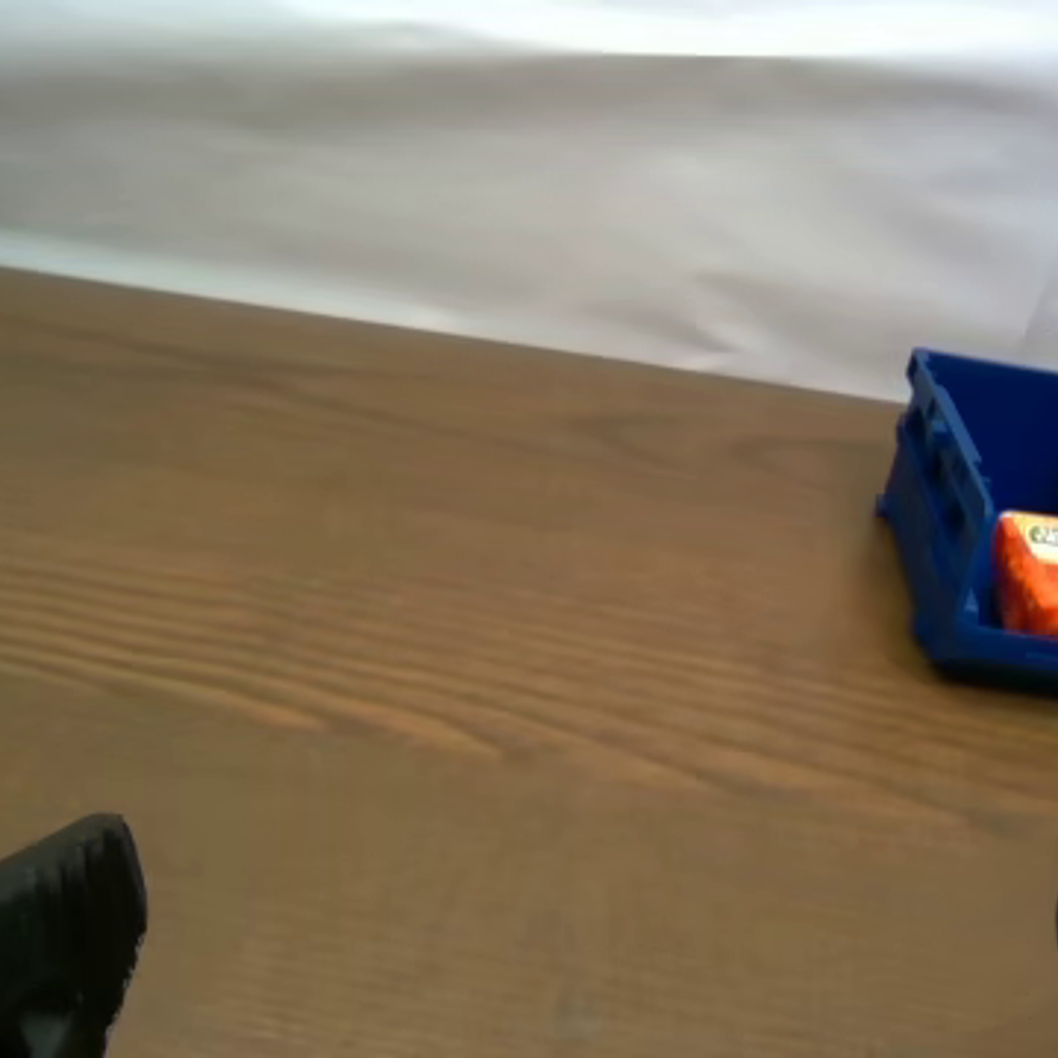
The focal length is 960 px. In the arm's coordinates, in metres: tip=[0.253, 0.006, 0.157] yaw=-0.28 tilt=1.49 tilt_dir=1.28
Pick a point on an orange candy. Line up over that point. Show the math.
Orange candy: pixel (1056, 592)
Spot straight below the gripper: below the image
Error right in the image: about 0.184 m
Error up in the image: about 0.252 m
Image right, in the arm's axes = (cos(yaw), sin(yaw)) = (cos(-0.28), sin(-0.28)) = (0.961, -0.276)
Image up, in the arm's axes = (-sin(yaw), cos(yaw)) = (0.276, 0.961)
Move = error right * image right + error up * image up = 0.184 * (0.961, -0.276) + 0.252 * (0.276, 0.961) = (0.246, 0.191) m
Target = tip + move = (0.253, 0.006) + (0.246, 0.191) = (0.499, 0.197) m
Length of the move = sqrt(0.246^2 + 0.191^2) = 0.311 m
Already lined up (within 0.02 m)? 0.311 >= 0.02, so no
